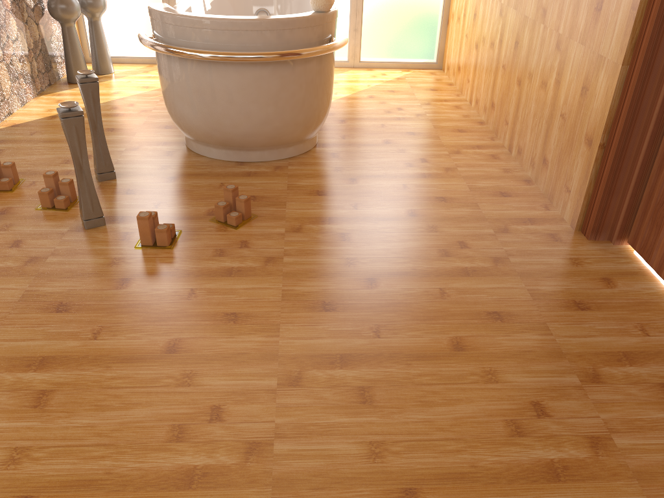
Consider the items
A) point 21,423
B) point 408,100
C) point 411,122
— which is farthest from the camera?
point 408,100

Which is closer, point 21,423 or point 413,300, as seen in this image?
point 21,423

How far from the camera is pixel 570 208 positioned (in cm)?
235

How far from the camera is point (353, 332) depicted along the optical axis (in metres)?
1.74

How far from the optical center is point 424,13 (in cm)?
435

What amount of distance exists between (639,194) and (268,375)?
1.52 metres

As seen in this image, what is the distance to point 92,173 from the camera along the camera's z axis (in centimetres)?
266

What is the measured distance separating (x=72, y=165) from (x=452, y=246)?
183 centimetres

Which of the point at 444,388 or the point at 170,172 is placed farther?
the point at 170,172

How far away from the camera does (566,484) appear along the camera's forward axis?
1.30m

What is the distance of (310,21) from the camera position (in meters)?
2.46

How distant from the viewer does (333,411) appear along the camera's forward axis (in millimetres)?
1469

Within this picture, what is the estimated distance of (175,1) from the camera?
4.20 metres

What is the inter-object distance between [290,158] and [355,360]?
1498 millimetres

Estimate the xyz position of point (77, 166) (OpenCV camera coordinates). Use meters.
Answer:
(-0.93, -0.30, 2.11)

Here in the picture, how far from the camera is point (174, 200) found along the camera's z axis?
245 centimetres

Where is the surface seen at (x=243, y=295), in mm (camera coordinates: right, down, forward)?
(-290, 152, 1885)

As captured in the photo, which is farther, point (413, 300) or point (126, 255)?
point (126, 255)

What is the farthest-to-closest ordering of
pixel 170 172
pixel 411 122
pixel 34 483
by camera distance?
pixel 411 122 → pixel 170 172 → pixel 34 483

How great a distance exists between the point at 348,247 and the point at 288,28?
3.22 ft

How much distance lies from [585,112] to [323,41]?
115 cm

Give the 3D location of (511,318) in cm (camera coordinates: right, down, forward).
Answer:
(57, 22, 182)

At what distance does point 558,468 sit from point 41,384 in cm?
132
